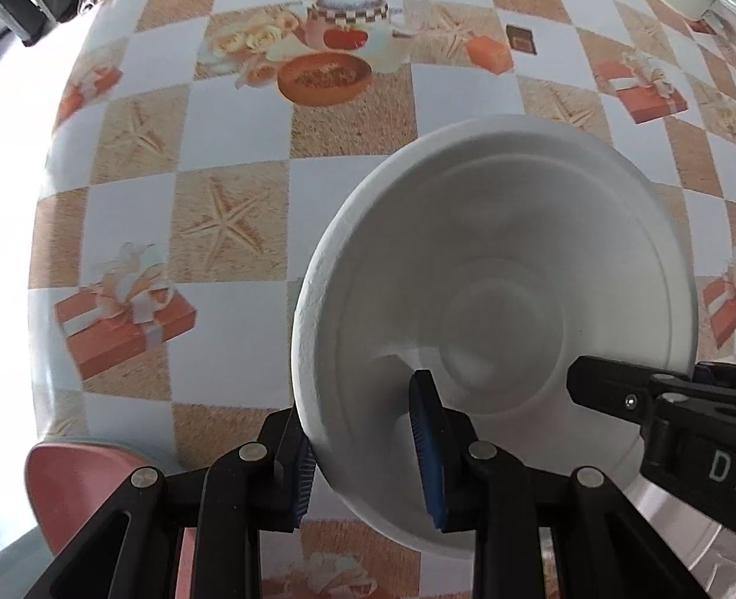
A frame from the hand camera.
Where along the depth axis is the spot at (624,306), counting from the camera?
110 millimeters
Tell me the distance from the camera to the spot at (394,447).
111 millimeters
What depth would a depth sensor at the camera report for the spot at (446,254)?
118 millimeters
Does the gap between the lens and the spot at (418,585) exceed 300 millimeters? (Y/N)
N
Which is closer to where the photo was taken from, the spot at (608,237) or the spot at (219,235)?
the spot at (608,237)
